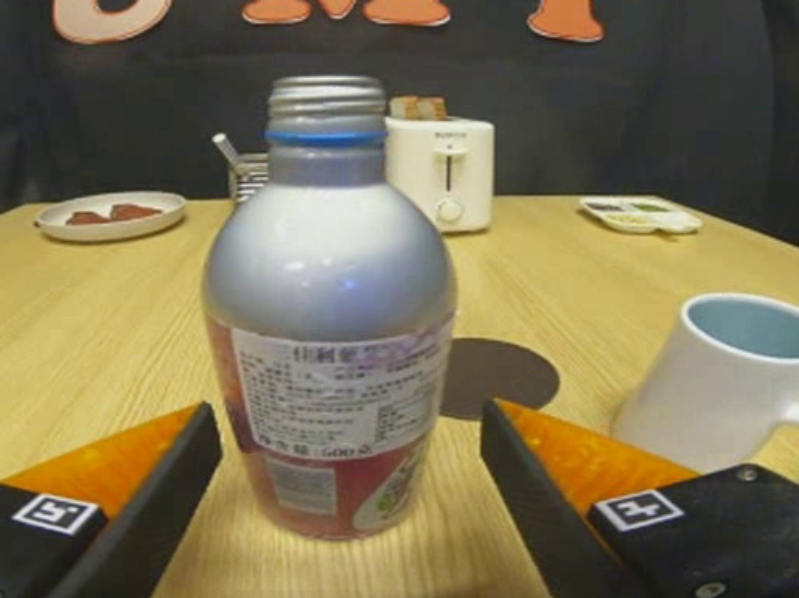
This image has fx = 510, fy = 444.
**If you faced the camera, which of your ears, left or right, would be farther from the white plate at [112, 230]?**
left

**If a cord tied at the lens exactly reached the bottle at [327, 289], would it be too short for the white toaster?**
yes

